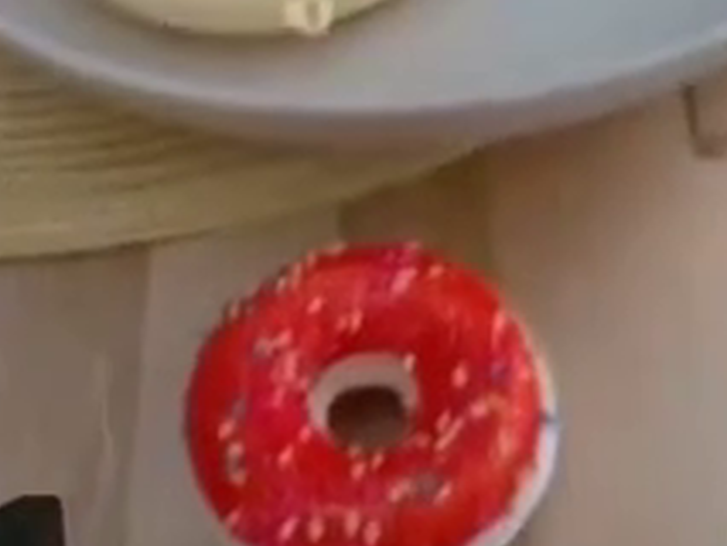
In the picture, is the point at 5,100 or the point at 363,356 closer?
the point at 363,356

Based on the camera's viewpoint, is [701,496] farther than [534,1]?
No

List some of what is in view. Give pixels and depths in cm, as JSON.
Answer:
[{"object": "red donut", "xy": [370, 418], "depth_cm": 15.2}]

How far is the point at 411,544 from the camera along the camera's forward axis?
130 mm

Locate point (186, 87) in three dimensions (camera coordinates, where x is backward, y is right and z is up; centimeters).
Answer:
(-15.0, -2.4, 2.5)

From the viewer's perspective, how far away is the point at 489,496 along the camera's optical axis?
0.435ft

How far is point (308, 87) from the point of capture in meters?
0.181

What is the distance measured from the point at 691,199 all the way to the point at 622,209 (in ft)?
0.035

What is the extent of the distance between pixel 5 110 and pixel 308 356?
0.282 ft

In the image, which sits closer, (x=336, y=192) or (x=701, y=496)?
(x=701, y=496)

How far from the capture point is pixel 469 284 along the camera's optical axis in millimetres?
148

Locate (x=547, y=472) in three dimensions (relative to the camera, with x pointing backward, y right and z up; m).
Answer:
(-0.140, 0.023, -0.026)

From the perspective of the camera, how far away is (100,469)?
0.159 metres

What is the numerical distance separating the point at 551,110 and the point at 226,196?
0.058 meters

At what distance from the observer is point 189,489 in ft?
0.513

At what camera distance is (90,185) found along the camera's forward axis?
185 mm

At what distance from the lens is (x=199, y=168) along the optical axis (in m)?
0.184

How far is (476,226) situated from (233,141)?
0.043m
